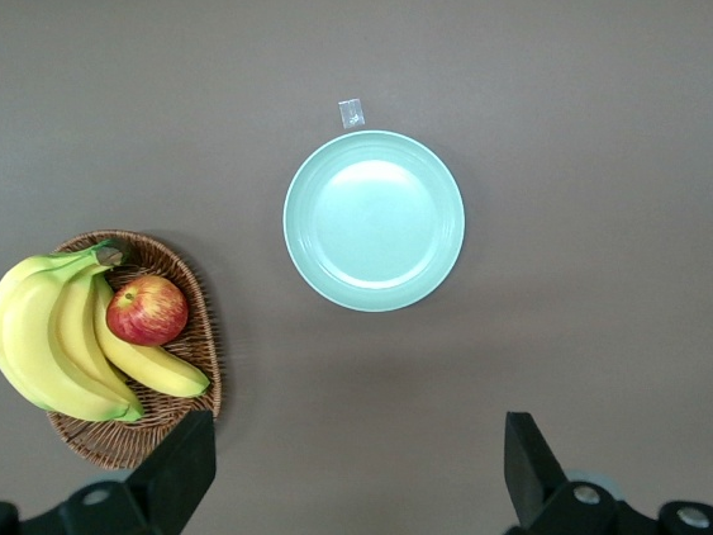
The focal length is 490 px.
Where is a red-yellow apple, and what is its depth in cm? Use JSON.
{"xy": [148, 312], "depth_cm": 49.9}
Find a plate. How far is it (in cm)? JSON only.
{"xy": [372, 221], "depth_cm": 55.3}
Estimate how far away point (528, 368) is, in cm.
56.8
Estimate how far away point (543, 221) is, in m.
0.554
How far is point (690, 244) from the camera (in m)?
0.553
